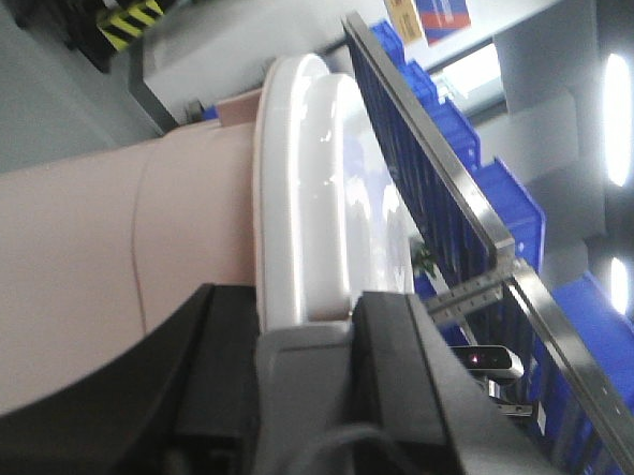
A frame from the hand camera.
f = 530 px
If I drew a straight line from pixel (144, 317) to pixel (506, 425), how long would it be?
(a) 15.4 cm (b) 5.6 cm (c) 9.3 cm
c
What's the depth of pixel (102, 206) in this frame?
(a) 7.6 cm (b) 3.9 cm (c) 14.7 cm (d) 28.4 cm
c
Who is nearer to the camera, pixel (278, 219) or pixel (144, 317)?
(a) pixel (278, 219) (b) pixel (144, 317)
a
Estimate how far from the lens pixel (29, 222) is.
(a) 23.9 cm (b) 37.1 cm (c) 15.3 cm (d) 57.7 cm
c
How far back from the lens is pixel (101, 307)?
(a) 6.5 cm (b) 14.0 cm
b
